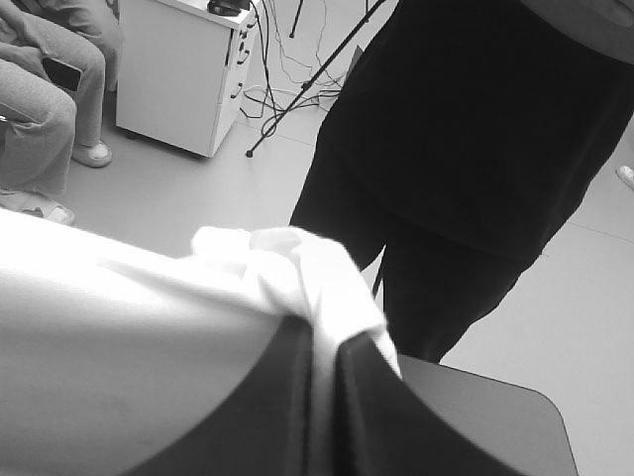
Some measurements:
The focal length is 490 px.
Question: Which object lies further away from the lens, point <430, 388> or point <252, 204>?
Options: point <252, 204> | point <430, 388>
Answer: point <252, 204>

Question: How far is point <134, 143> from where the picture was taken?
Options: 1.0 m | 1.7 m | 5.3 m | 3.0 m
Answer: 1.7 m

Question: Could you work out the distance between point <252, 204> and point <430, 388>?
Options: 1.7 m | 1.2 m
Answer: 1.2 m

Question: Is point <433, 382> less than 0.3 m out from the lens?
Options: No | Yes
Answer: No

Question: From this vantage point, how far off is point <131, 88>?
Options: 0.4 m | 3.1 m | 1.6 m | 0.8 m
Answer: 1.6 m

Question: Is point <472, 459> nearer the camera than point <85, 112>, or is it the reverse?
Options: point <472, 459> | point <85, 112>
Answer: point <472, 459>

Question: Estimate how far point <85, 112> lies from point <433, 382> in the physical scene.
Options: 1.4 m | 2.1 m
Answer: 1.4 m

